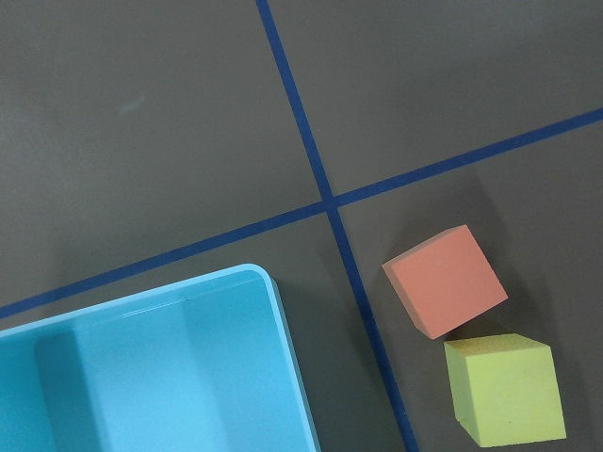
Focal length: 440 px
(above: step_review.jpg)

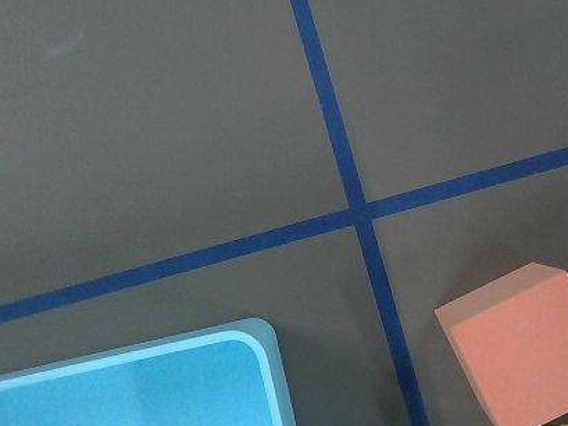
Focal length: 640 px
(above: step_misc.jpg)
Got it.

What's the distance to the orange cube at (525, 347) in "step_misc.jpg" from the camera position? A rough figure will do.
306 mm.
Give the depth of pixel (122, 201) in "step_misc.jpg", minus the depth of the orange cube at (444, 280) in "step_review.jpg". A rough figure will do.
66 mm.
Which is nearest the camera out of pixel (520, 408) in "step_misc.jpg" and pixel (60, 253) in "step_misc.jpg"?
Pixel (520, 408) in "step_misc.jpg".
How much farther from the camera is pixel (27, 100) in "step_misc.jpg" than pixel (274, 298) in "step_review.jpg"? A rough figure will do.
102 mm.
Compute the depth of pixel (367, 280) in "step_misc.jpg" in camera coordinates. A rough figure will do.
371 mm.
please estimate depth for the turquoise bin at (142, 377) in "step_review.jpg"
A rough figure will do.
380 mm.
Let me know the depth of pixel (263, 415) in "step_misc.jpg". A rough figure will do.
375 mm.
